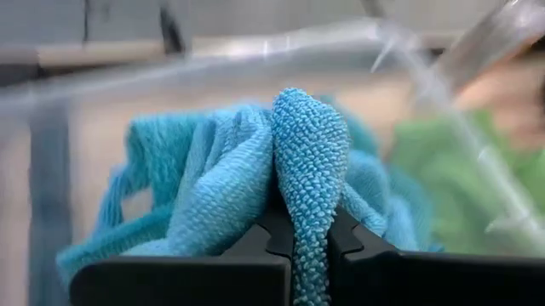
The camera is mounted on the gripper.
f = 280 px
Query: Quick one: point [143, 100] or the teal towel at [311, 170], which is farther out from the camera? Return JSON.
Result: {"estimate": "point [143, 100]"}
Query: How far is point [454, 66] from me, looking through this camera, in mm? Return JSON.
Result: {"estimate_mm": 308}
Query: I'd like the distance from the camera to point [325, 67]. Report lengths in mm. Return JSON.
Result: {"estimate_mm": 351}
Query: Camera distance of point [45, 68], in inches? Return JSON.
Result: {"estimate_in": 10.3}
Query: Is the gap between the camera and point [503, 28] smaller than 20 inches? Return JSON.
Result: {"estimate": true}
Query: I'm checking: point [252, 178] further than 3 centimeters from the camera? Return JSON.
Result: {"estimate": true}
